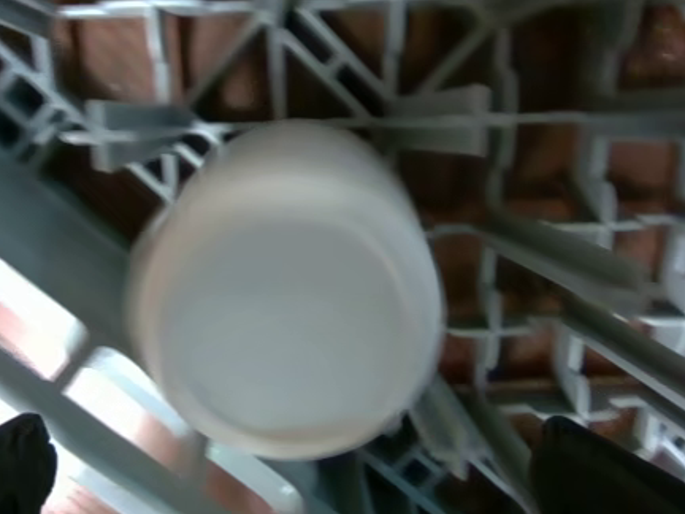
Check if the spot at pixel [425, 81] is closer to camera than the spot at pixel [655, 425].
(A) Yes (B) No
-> (A)
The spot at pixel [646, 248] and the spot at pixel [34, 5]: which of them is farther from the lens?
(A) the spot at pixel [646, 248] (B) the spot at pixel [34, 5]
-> (A)
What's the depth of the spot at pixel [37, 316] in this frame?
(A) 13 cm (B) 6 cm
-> (A)
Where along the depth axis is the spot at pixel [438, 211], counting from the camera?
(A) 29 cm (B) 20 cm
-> (B)
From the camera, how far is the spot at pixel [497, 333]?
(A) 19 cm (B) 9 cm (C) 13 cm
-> (A)
